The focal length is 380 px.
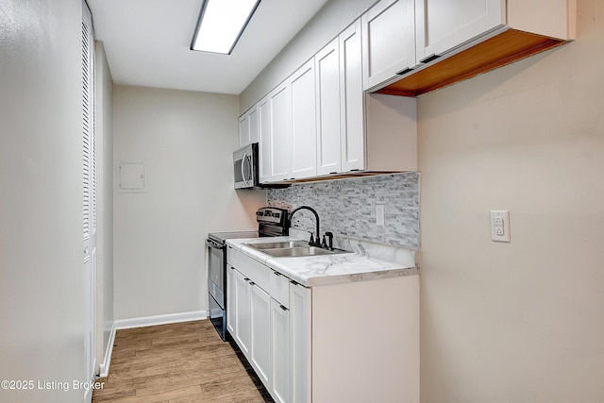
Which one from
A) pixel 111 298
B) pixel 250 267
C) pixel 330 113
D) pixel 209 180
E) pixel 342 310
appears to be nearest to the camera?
pixel 342 310

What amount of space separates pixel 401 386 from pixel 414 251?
2.26 feet

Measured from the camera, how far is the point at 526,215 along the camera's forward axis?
1.43m

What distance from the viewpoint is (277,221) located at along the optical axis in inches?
145

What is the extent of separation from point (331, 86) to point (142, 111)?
250 centimetres

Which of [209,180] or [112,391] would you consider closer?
[112,391]

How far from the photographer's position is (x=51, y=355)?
3.54ft

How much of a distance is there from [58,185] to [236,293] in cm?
206

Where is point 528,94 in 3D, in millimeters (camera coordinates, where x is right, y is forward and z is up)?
(834, 1407, 393)

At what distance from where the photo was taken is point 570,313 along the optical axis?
1282 millimetres

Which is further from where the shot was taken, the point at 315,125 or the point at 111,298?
the point at 111,298

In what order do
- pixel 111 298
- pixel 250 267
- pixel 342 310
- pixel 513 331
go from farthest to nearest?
pixel 111 298, pixel 250 267, pixel 342 310, pixel 513 331

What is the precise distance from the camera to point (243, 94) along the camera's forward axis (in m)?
4.10

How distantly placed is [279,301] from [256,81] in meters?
2.28

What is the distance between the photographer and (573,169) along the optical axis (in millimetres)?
1268

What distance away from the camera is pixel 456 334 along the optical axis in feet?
5.78

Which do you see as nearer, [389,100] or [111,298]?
[389,100]

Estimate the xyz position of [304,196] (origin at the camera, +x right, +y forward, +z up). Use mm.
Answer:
(21, 3369, 42)

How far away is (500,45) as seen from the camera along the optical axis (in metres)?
1.34

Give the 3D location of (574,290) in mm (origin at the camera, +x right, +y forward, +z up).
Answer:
(906, 1269, -295)

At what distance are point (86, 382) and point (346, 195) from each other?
6.27 ft

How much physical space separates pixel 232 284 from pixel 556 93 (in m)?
2.62

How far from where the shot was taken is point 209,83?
3.81 m
